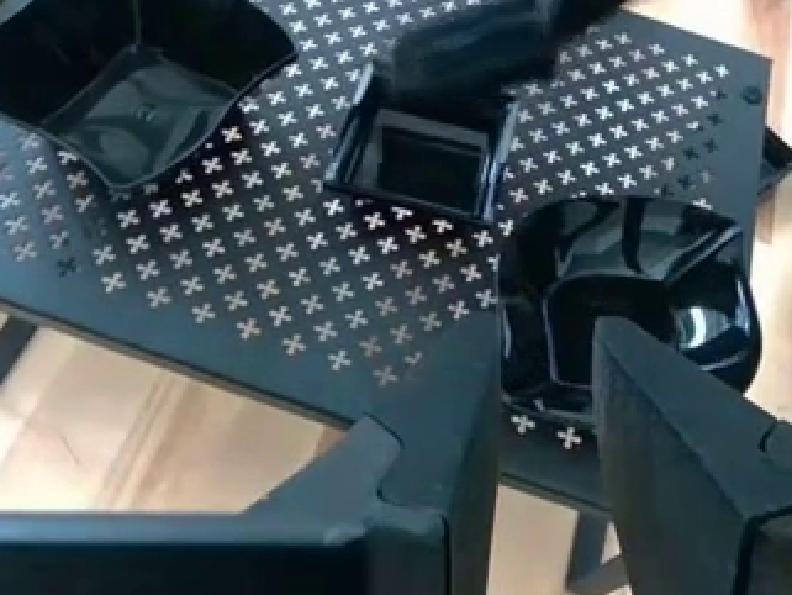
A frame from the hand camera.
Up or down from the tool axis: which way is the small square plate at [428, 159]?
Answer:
You'd move down.
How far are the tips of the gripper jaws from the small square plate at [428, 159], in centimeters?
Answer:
20.0cm away.
